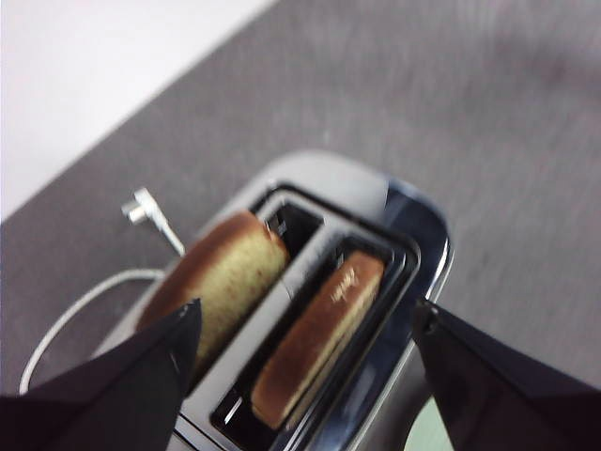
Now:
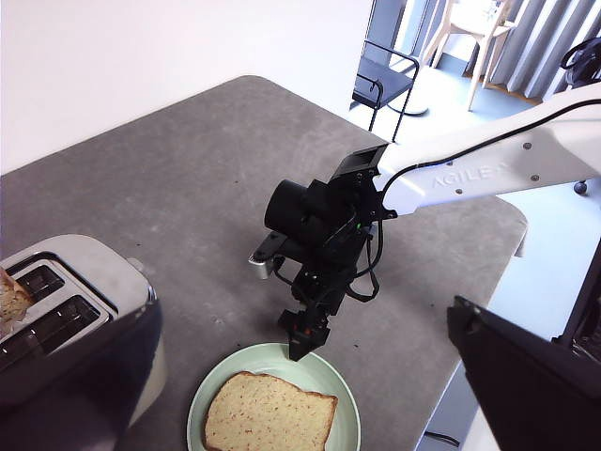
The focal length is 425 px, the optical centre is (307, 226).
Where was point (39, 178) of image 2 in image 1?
[187, 104]
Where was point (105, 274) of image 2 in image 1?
[371, 202]
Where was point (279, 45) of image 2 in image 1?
out of view
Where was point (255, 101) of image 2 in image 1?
out of view
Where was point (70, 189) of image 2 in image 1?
[224, 110]
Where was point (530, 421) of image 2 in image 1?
on the gripper
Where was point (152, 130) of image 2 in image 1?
[284, 20]
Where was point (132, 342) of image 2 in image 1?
on the gripper
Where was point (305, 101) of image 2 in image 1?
out of view
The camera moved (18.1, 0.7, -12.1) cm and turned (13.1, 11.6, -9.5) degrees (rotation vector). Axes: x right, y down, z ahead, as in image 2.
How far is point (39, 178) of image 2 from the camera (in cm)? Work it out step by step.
Same point in image 1: (187, 104)
Lens distortion: small
Without the rotation = (187, 104) rotated by (-13.1, -11.6, 9.5) degrees = (110, 173)
Parallax in x = 110 - 39 = 71 px
Pixels from centre = 110 - 307 = -197 px
Depth = (focal length · move right - pixels from centre · move ahead) / parallax = (425 · 18.1 - (-197) · (-12.1)) / 71 = (7692.5 - 2383.7) / 71 = 5308.8 / 71 = 74.8 cm
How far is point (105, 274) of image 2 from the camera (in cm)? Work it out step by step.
Same point in image 1: (371, 202)
Lens distortion: small
Without the rotation = (371, 202) rotated by (-13.1, -11.6, 9.5) degrees = (280, 303)
Parallax in x = 280 - 105 = 175 px
Pixels from centre = 280 - 307 = -27 px
Depth = (focal length · move right - pixels from centre · move ahead) / parallax = (425 · 18.1 - (-27) · (-12.1)) / 175 = (7692.5 - 326.7) / 175 = 7365.8 / 175 = 42.1 cm
